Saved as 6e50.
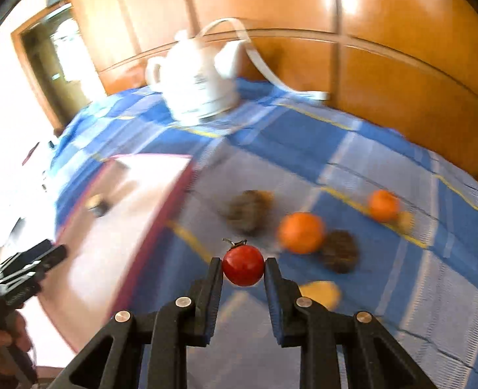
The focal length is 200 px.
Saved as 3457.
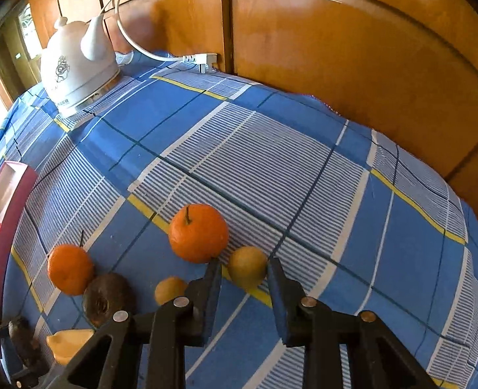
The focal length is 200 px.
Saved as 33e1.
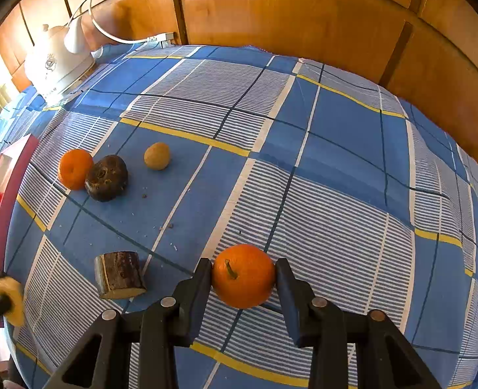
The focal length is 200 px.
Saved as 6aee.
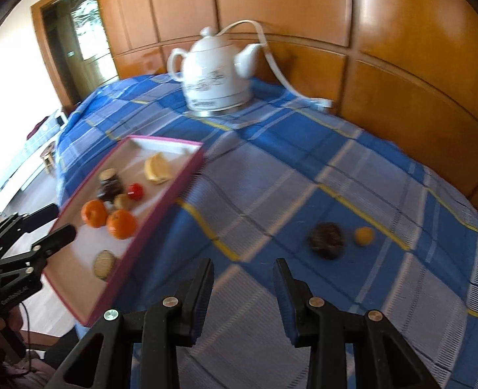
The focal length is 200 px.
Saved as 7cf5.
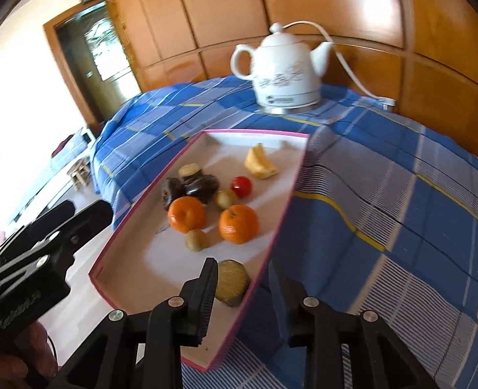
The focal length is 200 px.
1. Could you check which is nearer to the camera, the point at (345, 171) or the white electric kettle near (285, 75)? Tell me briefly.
the point at (345, 171)
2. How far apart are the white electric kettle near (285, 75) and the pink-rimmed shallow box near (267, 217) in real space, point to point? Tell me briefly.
I get 28.4 centimetres.
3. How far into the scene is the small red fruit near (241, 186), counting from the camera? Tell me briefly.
Around 23.8 centimetres.
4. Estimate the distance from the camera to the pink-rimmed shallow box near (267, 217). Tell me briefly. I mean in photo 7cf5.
22.2 centimetres.
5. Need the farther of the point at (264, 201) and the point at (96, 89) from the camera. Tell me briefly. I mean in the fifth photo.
The point at (96, 89) is the farther one.
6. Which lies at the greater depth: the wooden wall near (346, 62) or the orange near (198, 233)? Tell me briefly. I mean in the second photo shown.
That would be the wooden wall.
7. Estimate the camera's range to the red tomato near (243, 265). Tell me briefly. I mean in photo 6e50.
10.9 centimetres.
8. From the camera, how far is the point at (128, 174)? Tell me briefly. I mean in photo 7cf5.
I'd say 36.7 centimetres.
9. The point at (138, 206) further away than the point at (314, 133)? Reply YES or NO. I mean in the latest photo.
NO
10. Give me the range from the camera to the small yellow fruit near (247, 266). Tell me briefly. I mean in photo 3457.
Around 11.8 centimetres.
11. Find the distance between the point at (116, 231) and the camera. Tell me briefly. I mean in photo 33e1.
Somewhere near 14.6 centimetres.
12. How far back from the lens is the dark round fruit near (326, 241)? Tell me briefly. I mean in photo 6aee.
About 19.9 centimetres from the camera.
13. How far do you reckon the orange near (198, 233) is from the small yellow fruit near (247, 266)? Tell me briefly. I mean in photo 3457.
About 3.6 centimetres, straight-line.
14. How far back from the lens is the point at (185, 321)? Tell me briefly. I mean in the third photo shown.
Looks like 6.5 centimetres.
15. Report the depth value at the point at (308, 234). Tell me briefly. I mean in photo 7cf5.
Somewhere near 18.3 centimetres.
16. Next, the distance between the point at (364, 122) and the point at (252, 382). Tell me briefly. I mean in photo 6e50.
I'd say 43.8 centimetres.
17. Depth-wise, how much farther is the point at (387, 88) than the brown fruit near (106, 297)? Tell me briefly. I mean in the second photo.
That's about 6.9 centimetres.
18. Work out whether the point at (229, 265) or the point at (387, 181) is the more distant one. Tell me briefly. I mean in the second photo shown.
I think the point at (387, 181).
